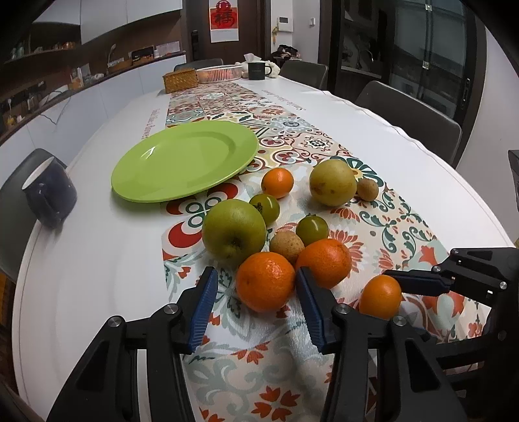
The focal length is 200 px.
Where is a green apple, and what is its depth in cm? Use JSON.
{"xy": [234, 229], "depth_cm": 13.3}
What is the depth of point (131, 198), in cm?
18.9
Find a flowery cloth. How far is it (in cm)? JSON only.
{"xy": [372, 227], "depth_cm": 18.4}
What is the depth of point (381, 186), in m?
0.231
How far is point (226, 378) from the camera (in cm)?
10.1
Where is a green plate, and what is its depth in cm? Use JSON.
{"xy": [184, 160], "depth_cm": 26.3}
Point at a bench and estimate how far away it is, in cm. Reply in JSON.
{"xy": [97, 266], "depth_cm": 15.4}
